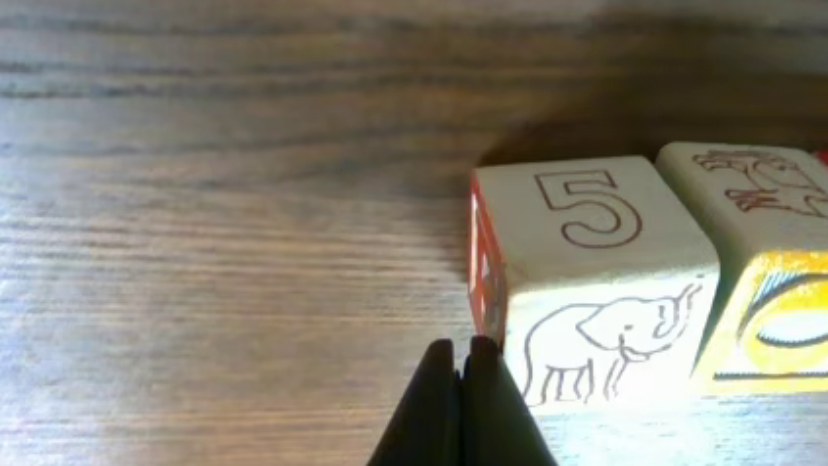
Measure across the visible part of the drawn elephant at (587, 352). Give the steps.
Actual size ≈ 2.3 cm
Edge pixels: (526, 362), (678, 338)
Apparent size = √((678 − 526)² + (362 − 338)²) = 154 px
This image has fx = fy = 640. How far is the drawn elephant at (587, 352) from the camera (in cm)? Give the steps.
Depth = focal length × actual size / apparent size = 640 × 2.3 / 154 = 9.6 cm
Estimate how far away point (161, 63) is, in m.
0.09
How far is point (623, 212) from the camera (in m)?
0.10
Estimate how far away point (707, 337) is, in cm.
9.6
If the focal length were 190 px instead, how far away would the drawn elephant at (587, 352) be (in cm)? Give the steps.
Depth = focal length × actual size / apparent size = 190 × 2.3 / 154 = 2.8 cm
